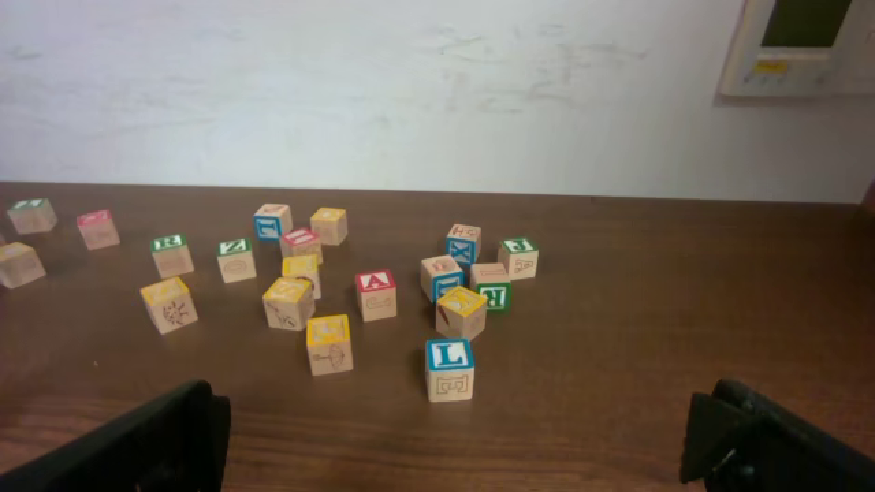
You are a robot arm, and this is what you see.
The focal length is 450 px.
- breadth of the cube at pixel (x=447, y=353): 31 mm
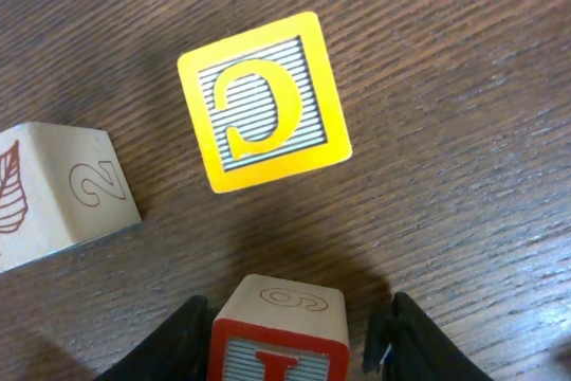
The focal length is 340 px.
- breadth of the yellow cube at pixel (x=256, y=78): 30 mm
